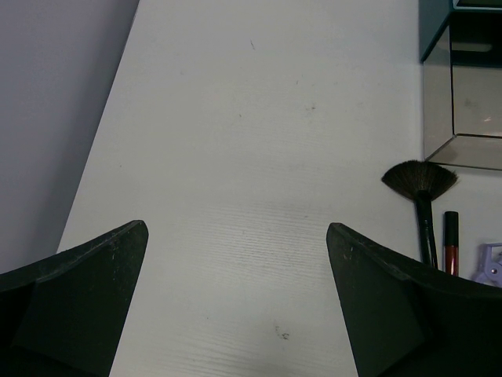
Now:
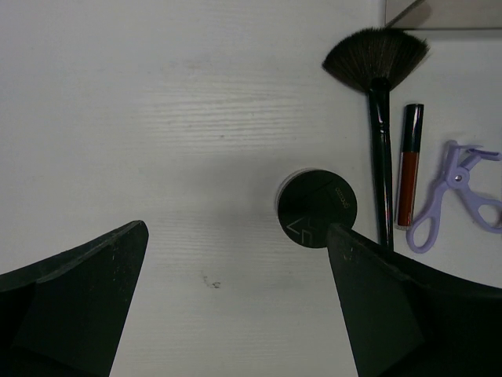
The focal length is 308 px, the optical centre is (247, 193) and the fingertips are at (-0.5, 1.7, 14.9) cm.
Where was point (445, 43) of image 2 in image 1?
[469, 175]
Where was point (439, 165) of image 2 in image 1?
[477, 261]
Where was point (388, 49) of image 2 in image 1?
[428, 173]
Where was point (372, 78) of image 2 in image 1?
[417, 191]
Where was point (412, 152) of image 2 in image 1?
[453, 246]
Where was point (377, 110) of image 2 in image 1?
[422, 212]
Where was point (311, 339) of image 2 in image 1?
out of view
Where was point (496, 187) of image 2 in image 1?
out of view
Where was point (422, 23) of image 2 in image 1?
[451, 161]
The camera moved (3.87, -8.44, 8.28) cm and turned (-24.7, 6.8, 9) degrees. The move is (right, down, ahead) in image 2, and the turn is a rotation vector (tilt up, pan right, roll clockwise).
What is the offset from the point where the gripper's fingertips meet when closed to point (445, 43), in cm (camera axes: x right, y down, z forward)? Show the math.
In image 1: (469, 175)
Lens distortion: small
Corrected for the turn = (469, 175) rotated by (24.7, -6.8, -9) degrees = (429, 0)
Shift in y = 0 - 43 = -43 px
Pixels from centre = 0 - 193 = -193 px
Depth = (focal length × move down - pixels from centre × move ahead) / shift = (308 × (-8.44) - (-193) × 8.28) / (-43) = (-2599.52 - (-1598.04)) / (-43) = -1001.48 / (-43) = 23.3 cm
Right of the camera ≈ 15.2 cm
Down from the camera ≈ -11.5 cm
Offset = (right, down, depth) - fingertips = (15.2, -11.5, 23.3) - (-0.5, 1.7, 14.9) = (15.7, -13.2, 8.4) cm
Is that point where the fingertips would close? no
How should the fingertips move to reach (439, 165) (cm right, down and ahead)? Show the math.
In image 1: (477, 261)
Lens distortion: small
Corrected for the turn = (477, 261) rotated by (24.7, -6.8, -9) degrees = (426, 94)
Shift in y = 94 - 165 = -71 px
Pixels from centre = 94 - 193 = -99 px
Depth = (focal length × move down - pixels from centre × move ahead) / shift = (308 × (-8.44) - (-99) × 8.28) / (-71) = (-2599.52 - (-819.72)) / (-71) = -1779.8 / (-71) = 25.1 cm
Right of the camera ≈ 15.9 cm
Down from the camera ≈ -2.3 cm
Offset = (right, down, depth) - fingertips = (15.9, -2.3, 25.1) - (-0.5, 1.7, 14.9) = (16.4, -4.0, 10.2) cm
Is that point where the fingertips would close? no
